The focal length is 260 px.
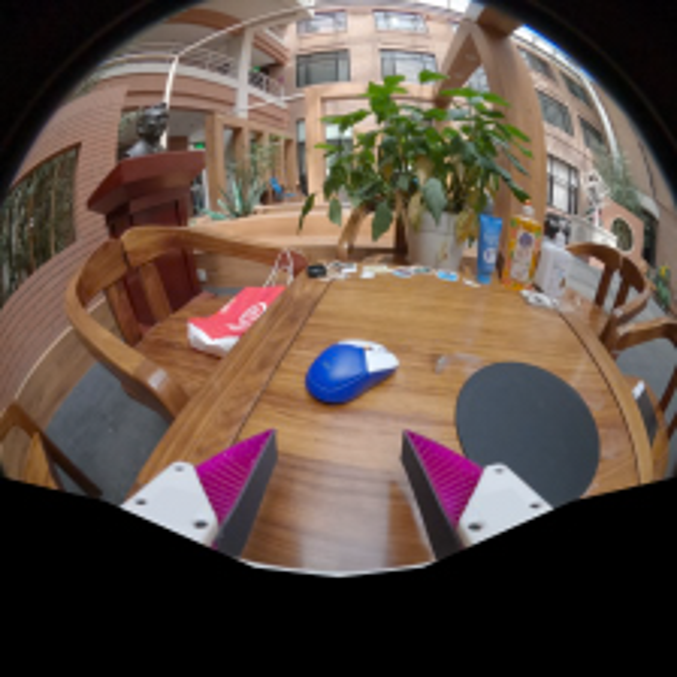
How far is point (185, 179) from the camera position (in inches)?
46.42

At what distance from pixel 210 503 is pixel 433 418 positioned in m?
0.22

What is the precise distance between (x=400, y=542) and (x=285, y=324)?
33.0cm

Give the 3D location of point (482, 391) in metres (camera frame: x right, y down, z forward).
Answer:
(0.162, 0.061, 0.265)

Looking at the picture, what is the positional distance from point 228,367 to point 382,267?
434 millimetres

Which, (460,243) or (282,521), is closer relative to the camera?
(282,521)

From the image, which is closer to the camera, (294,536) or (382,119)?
(294,536)

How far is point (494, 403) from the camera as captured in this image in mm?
248

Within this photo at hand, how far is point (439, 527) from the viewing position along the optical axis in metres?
0.07

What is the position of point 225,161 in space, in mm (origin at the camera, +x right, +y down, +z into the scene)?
(-2531, -3916, 4495)

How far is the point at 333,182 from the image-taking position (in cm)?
97.4

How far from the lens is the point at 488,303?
0.45 metres

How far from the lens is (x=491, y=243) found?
49.0 cm

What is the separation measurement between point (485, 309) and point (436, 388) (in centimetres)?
24.5

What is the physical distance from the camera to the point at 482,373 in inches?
11.43

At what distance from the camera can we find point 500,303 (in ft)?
1.49

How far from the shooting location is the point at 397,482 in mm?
190

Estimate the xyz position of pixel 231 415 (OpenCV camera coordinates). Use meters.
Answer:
(-0.112, 0.081, 0.251)

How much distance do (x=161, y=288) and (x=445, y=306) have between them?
90.2 cm

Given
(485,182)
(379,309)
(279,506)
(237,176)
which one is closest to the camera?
(279,506)

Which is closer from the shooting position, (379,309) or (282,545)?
(282,545)

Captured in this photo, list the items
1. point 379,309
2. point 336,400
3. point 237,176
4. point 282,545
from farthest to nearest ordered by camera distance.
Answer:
1. point 237,176
2. point 379,309
3. point 336,400
4. point 282,545

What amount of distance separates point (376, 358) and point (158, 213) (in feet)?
4.93
